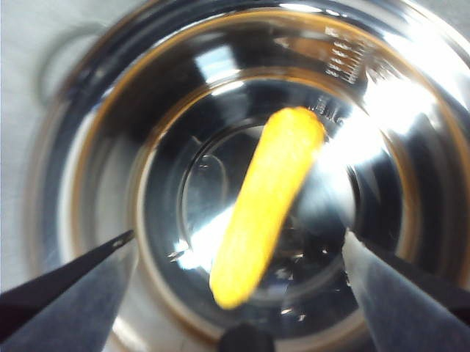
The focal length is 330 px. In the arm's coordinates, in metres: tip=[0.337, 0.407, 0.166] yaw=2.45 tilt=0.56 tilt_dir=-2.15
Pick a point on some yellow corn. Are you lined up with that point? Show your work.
Yellow corn: pixel (266, 201)
Going straight down, the gripper lands at: (247, 238)
Gap right in the picture ≈ 0.011 m
Gap up in the picture ≈ 0.022 m
Picture right, in the arm's axes = (cos(yaw), sin(yaw)) = (cos(2.45), sin(2.45)) = (-0.770, 0.638)
Picture up, in the arm's axes = (-sin(yaw), cos(yaw)) = (-0.638, -0.770)
Move = gap right · picture right + gap up · picture up = 0.011 · (-0.770, 0.638) + 0.022 · (-0.638, -0.770) = (-0.023, -0.010) m
New position = tip + move = (0.337, 0.407) + (-0.023, -0.010) = (0.314, 0.397) m
Length of the move = √((-0.023)² + (-0.010)²) = 0.025 m
Lined up (within 0.02 m)? 0.025 ≥ 0.02, so no
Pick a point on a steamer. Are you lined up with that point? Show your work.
Steamer: pixel (87, 147)
Going straight down, the gripper lands at: (247, 238)
Gap right in the picture ≈ -0.089 m
Gap up in the picture ≈ 0.050 m
Picture right, in the arm's axes = (cos(yaw), sin(yaw)) = (cos(2.45), sin(2.45)) = (-0.770, 0.638)
Picture up, in the arm's axes = (-sin(yaw), cos(yaw)) = (-0.638, -0.770)
Move = gap right · picture right + gap up · picture up = -0.089 · (-0.770, 0.638) + 0.050 · (-0.638, -0.770) = (0.037, -0.095) m
New position = tip + move = (0.337, 0.407) + (0.037, -0.095) = (0.374, 0.312) m
Length of the move = √(0.037² + (-0.095)²) = 0.102 m
Lined up (within 0.02 m)? 0.102 ≥ 0.02, so no
